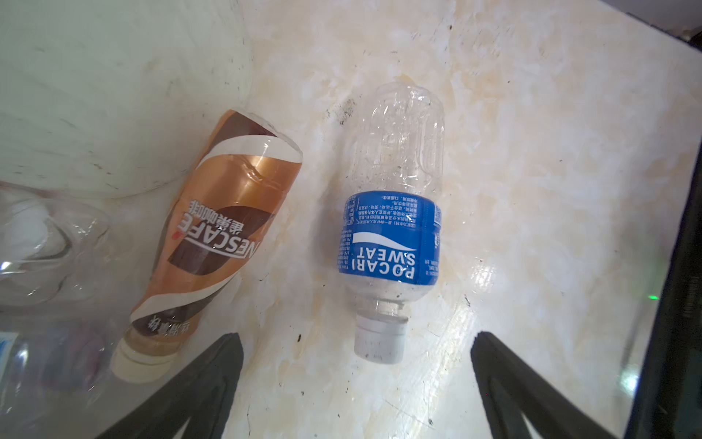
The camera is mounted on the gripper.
Question: Determine if the end effector, advanced 0.09 m along its pointing direction, would still be short of the blue label near x=388, y=247. Reply YES or NO.
Answer: NO

Question: The blue label near x=388, y=247 is the target. How far do I shift sideways and vertically to align? No need to be exact. Answer in a sentence.
Answer: Before approaching the blue label near x=388, y=247, the arm must first move 0.02 m to the right and 0.01 m up.

Question: What move in the gripper's own frame would carry the fingertips to the Pocari bottle near x=395, y=212? No need to be exact. Answer in a sentence.
Answer: For the jaws to reach the Pocari bottle near x=395, y=212, they need to travel 0.02 m to the right, 0.03 m up and 0.06 m forward.

Question: The cap near x=379, y=344 within 0.037 m of the fingers' ends? Reply YES or NO.
Answer: NO

